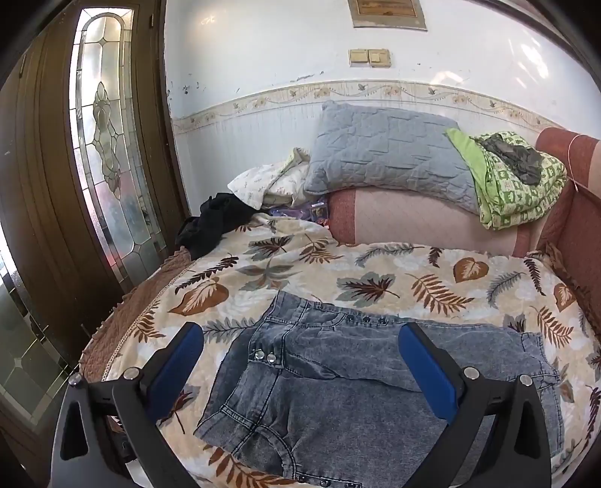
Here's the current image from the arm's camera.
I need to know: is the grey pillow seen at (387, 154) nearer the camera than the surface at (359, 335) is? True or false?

false

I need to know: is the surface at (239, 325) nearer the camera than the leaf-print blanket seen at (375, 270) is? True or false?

true

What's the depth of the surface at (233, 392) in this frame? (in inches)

11.7in

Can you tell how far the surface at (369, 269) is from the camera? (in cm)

59.9cm

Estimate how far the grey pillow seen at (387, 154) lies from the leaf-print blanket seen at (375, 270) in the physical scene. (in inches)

14.3in

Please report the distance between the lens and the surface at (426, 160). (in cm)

58.6cm

